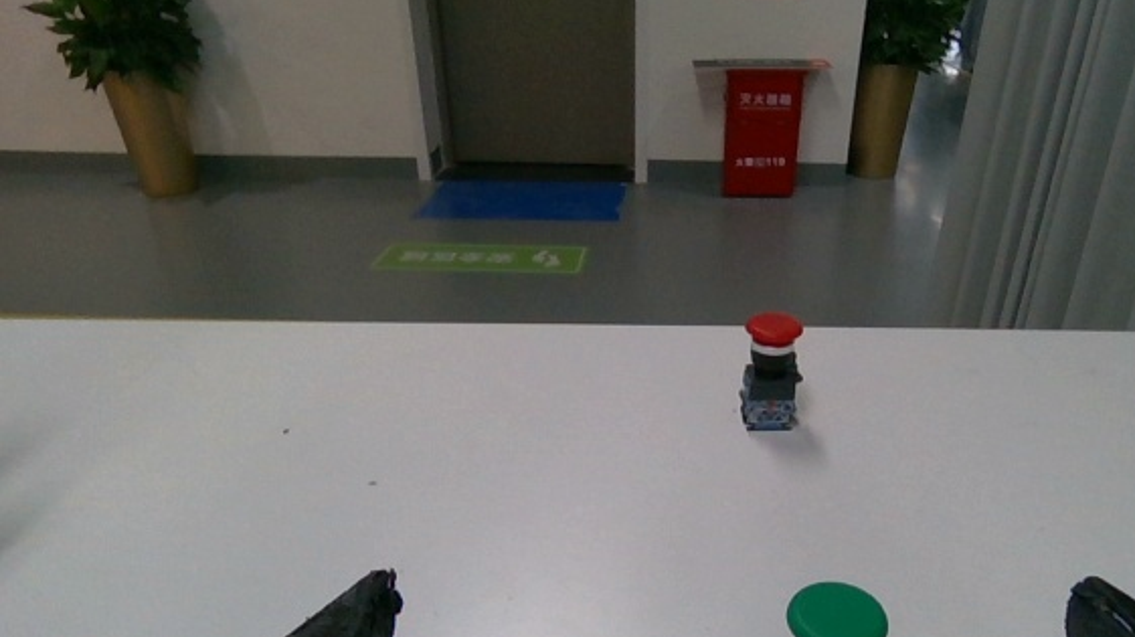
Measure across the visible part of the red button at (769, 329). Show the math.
True span ≈ 3.6 cm
Endpoints: (747, 329), (802, 329)
Span in pixels = 802 − 747 = 55 px
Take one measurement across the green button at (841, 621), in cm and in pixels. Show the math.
True span ≈ 3.6 cm
Endpoints: (788, 621), (887, 621)
Span in pixels = 887 − 788 = 99 px
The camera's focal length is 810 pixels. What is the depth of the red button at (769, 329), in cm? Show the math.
Depth = focal length × true span / span in pixels = 810 × 3.6 / 55 = 53.0 cm
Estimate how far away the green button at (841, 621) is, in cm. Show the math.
Depth = focal length × true span / span in pixels = 810 × 3.6 / 99 = 29.5 cm
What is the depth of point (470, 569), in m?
0.438
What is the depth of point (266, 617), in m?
0.406
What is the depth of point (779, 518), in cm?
47.7
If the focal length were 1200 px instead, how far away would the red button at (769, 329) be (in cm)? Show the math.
Depth = focal length × true span / span in pixels = 1200 × 3.6 / 55 = 78.5 cm
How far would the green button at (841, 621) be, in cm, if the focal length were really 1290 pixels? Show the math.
Depth = focal length × true span / span in pixels = 1290 × 3.6 / 99 = 46.9 cm
